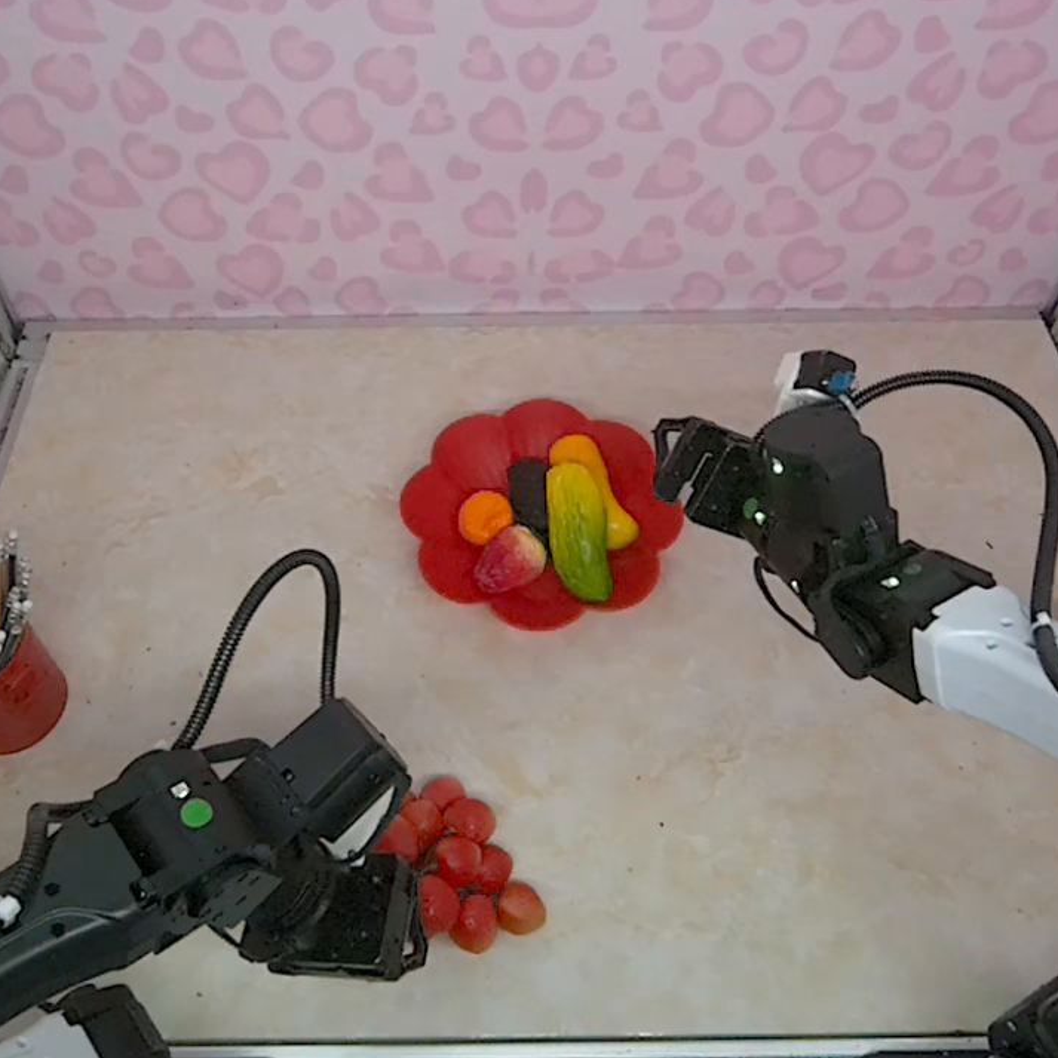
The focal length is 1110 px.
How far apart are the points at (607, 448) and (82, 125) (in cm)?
60.0
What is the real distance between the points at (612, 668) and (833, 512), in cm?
35.8
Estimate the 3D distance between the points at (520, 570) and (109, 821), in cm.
50.7
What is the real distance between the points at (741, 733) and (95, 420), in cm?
71.7
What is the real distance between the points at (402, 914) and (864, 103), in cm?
83.2
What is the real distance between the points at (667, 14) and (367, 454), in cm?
50.5
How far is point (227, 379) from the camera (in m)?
1.211
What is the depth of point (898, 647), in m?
0.624
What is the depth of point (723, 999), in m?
0.803
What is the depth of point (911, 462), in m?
1.115
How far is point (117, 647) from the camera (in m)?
0.994
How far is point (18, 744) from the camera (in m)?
0.920
